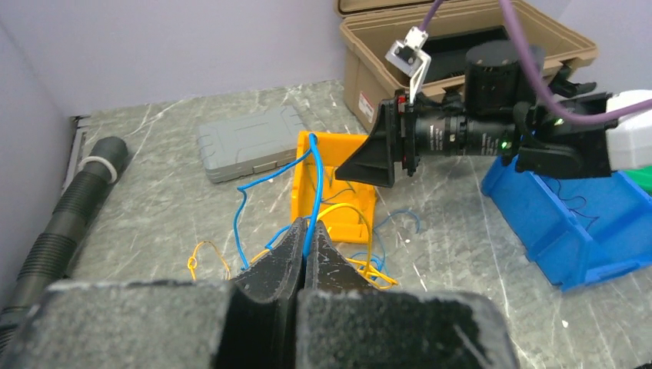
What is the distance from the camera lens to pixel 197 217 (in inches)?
21.32

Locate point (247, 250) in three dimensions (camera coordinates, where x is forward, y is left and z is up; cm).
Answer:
(51.0, 11.8, -9.9)

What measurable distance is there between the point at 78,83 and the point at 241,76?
0.313 meters

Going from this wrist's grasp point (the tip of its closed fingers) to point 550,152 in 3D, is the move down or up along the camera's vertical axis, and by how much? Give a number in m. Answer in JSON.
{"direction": "up", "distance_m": 0.050}

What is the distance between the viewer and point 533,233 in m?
0.518

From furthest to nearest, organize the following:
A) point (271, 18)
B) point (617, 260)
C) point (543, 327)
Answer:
point (271, 18), point (617, 260), point (543, 327)

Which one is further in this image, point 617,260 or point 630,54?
point 630,54

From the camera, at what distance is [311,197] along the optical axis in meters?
0.576

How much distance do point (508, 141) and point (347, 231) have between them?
247 mm

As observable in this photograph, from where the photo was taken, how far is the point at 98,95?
671 mm

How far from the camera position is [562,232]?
0.455 meters

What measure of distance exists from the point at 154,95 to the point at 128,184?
231mm

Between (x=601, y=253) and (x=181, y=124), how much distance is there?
0.795 meters

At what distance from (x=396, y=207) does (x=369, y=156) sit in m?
0.204

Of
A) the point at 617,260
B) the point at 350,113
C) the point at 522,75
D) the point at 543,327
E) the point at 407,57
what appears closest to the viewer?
the point at 522,75

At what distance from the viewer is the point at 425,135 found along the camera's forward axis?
376 millimetres

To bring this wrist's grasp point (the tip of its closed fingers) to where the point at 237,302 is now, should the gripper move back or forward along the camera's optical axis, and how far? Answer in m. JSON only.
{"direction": "back", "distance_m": 0.110}

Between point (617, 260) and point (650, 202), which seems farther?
point (617, 260)

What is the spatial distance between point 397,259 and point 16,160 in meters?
0.605

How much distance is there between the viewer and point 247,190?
580 millimetres

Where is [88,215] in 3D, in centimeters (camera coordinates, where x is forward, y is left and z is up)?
(50.4, 36.3, -4.4)

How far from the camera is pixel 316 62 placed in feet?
2.468

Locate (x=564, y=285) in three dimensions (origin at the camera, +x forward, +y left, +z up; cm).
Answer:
(47.0, -34.3, -14.2)

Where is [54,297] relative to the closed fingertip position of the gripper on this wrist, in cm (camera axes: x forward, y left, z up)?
(-11.6, 2.2, 0.6)

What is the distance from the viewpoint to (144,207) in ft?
1.793

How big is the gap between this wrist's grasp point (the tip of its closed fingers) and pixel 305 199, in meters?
0.420

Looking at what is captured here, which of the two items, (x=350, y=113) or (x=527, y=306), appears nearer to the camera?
(x=527, y=306)
